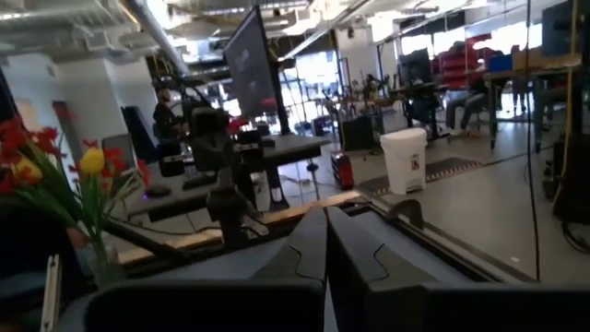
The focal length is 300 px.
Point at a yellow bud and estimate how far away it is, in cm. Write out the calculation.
Location: (93, 160)
Opposite edges: (92, 148), (92, 173)
Size in pixels = 173 − 148 = 25 px
True size ≈ 4.6 cm
Distance = focal length × true size / size in pixels = 300 × 4.6 / 25 = 55.2 cm
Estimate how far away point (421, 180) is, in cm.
315.9
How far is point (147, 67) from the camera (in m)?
5.080
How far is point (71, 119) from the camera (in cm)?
485.1
